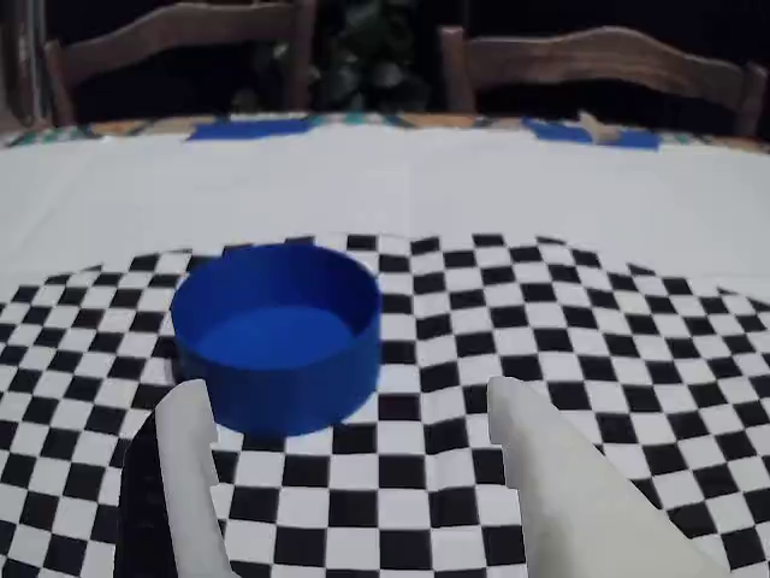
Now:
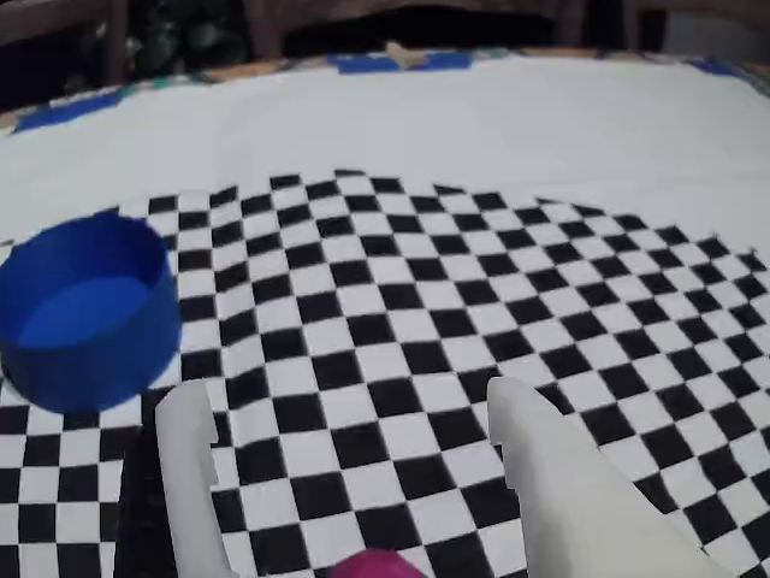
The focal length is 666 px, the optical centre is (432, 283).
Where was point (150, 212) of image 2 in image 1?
[349, 248]
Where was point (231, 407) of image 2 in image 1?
[429, 452]
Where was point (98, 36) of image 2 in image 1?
[275, 57]
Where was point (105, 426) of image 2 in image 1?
[291, 452]
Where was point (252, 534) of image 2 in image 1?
[437, 573]
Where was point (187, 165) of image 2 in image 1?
[386, 207]
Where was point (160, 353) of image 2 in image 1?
[358, 391]
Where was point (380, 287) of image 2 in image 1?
[579, 357]
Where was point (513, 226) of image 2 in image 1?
[697, 313]
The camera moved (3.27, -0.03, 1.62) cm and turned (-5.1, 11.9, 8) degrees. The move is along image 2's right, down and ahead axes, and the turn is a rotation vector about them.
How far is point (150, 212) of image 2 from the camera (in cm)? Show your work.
In image 1: (349, 248)
Lens distortion: too large to triangulate
Estimated depth: about 36.7 cm
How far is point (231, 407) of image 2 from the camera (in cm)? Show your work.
In image 1: (429, 452)
Lens distortion: too large to triangulate
Estimated depth: about 26.0 cm
